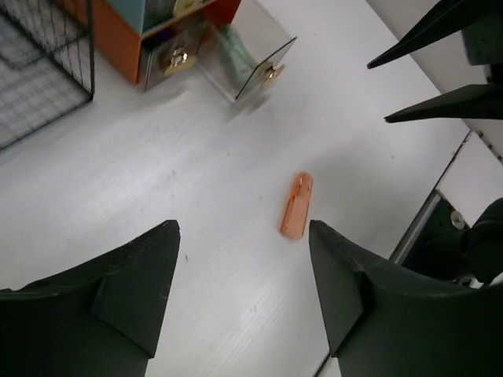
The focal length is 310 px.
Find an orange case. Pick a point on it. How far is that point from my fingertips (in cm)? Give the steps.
Where the fingertips would meet: at (241, 226), depth ≈ 14.9 cm
Orange case: at (297, 207), depth ≈ 35.9 cm
Forward = object depth − fingertip depth = 35.9 − 14.9 = 21.0 cm
Right of the fingertips ≈ 5.7 cm
Down from the fingertips ≈ 0.1 cm
Straight-line distance = √(forward² + right² + down²) = √(21.0² + 5.7² + 0.1²) = 21.8 cm
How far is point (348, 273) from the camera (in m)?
0.089
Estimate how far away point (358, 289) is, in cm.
8.0
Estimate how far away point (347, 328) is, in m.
0.091
